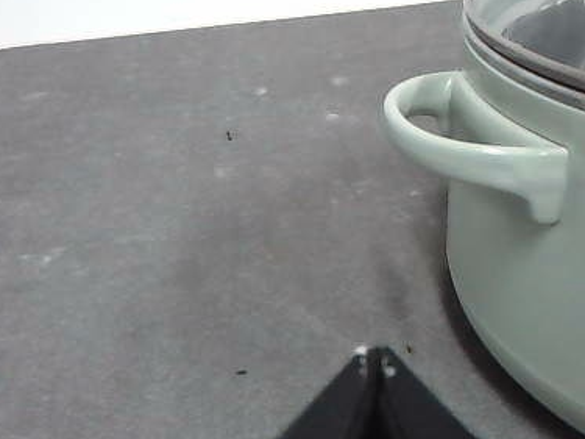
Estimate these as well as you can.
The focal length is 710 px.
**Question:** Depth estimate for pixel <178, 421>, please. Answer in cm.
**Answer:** Looks like 28.5 centimeters.

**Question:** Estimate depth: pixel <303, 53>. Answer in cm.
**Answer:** Estimated at 65.5 centimeters.

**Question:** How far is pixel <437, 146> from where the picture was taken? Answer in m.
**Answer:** 0.199 meters or so.

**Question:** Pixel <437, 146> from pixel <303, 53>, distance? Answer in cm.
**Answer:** About 47.5 centimeters, straight-line.

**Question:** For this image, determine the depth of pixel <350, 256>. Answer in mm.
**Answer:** Around 368 millimeters.

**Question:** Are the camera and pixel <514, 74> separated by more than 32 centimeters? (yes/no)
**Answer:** No

